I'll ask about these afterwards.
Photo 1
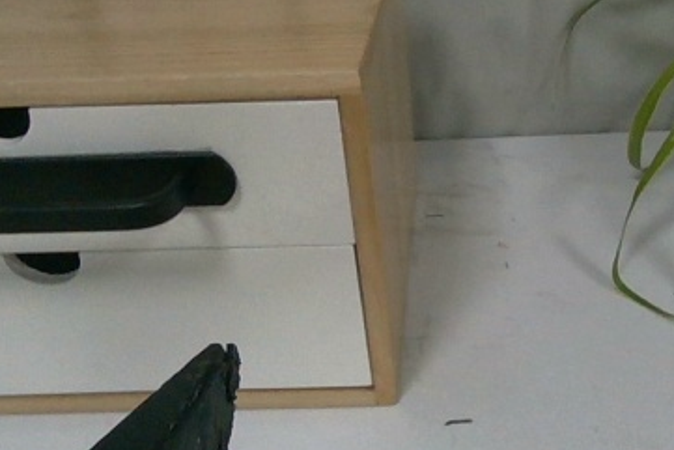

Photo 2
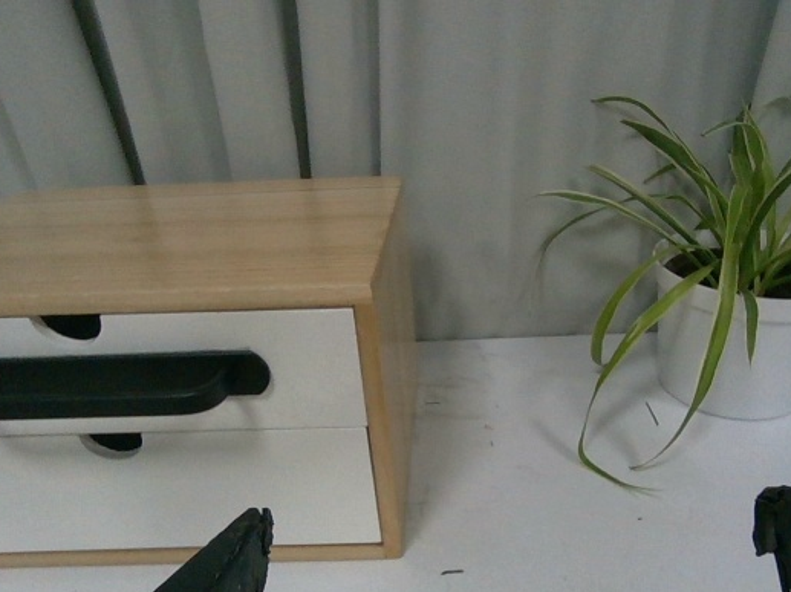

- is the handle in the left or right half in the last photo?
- Left.
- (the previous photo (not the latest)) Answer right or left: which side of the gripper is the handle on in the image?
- Left.
